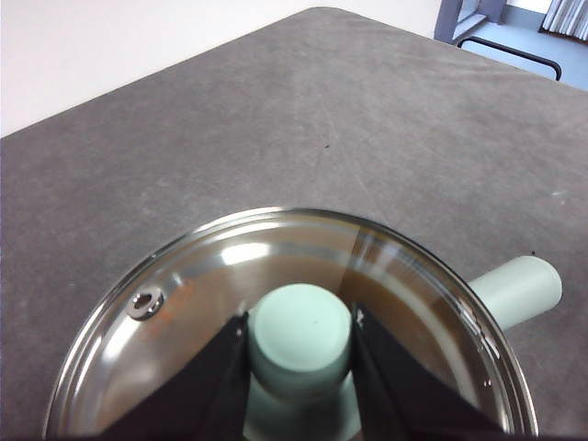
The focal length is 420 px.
What distance is point (407, 322) from the camera at in centimetres? Leave out the unit.
Answer: 17.4
From the camera's point of view, is the lid near (183, 322) or point (544, 356) farther away?
Answer: point (544, 356)
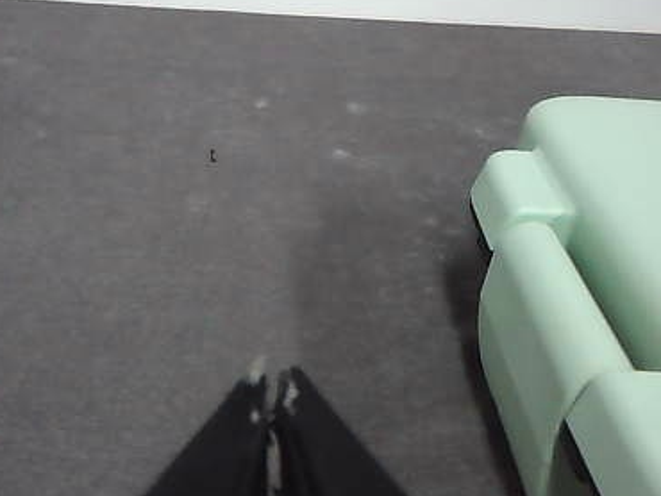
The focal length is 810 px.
What distance is point (561, 200) from the camera at in centimetres? Leave out the unit.
Answer: 29.0
From the camera's point of view, is the dark grey table near (13, 222) or point (234, 77) farther away?
Answer: point (234, 77)
